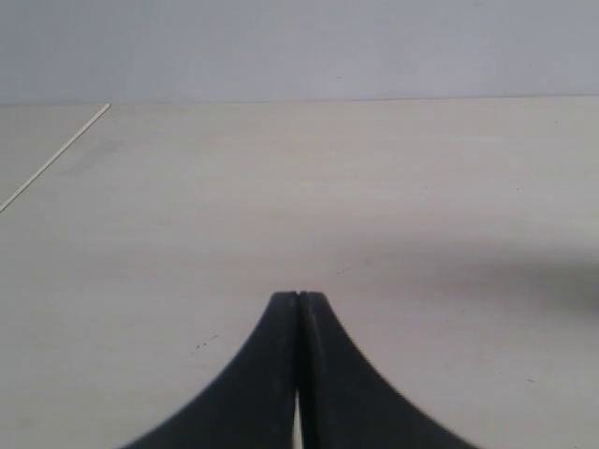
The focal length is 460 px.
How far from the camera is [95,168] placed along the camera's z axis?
0.539 metres

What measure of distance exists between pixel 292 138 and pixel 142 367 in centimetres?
33.6

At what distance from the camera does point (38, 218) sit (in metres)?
0.465

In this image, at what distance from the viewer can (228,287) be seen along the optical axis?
14.59 inches

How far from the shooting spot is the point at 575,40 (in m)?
0.579

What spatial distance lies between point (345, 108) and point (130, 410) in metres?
0.464

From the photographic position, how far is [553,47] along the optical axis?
0.587 meters

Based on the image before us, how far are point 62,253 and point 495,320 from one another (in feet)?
1.200

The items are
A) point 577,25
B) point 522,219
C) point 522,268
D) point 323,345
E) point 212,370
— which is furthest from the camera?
point 577,25

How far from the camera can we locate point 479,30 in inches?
23.02

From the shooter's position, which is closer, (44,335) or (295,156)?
(44,335)

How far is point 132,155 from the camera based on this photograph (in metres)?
0.562

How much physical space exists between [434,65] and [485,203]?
253 mm

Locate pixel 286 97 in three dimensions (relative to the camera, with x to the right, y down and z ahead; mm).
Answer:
(-16, -152, 661)

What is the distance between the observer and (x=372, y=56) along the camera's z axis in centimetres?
61.5

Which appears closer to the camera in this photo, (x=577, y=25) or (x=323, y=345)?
(x=323, y=345)

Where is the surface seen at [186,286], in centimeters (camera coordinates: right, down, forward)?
(-9.0, 6.7, 37.5)

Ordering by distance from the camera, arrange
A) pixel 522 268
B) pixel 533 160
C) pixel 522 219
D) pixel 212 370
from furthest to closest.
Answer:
pixel 533 160
pixel 522 219
pixel 522 268
pixel 212 370

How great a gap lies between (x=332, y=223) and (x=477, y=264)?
12.9cm

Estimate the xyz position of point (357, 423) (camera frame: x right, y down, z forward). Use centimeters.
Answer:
(0.8, 3.0, 6.4)

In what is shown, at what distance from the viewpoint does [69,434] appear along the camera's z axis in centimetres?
28.0

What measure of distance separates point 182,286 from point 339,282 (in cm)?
12.7

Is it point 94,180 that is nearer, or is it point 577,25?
point 94,180
